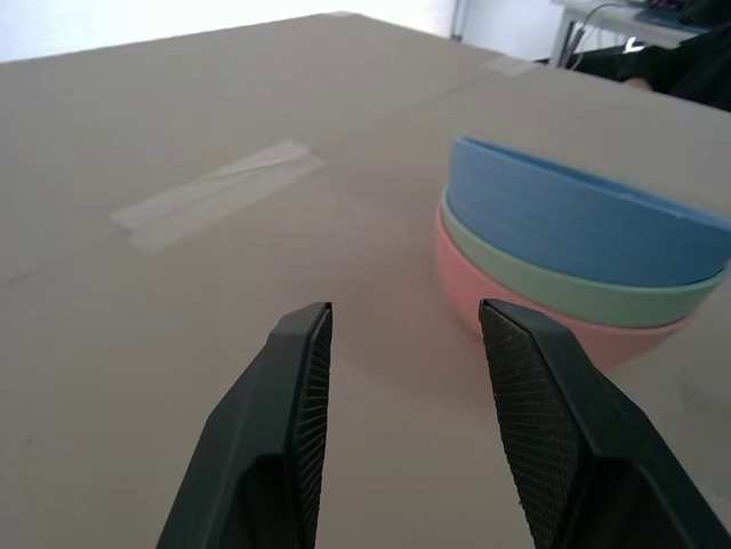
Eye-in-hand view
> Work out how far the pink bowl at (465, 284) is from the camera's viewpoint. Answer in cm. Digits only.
22.5
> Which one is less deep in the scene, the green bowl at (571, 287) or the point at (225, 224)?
green bowl at (571, 287)
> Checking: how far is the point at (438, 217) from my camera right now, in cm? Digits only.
23.4
